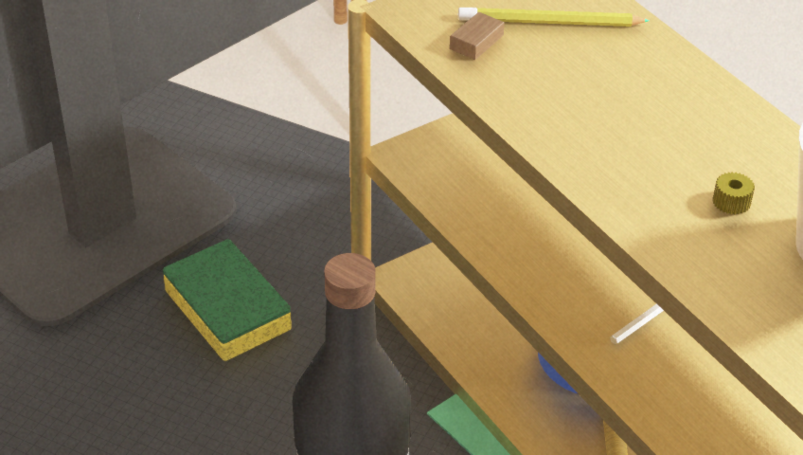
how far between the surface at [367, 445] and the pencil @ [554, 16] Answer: approximately 34.5 centimeters
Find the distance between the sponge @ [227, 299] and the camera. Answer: approximately 126.5 centimeters
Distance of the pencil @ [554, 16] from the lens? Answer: approximately 109.6 centimeters
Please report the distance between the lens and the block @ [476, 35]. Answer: approximately 107.0 centimeters
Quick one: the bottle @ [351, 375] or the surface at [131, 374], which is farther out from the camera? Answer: the surface at [131, 374]
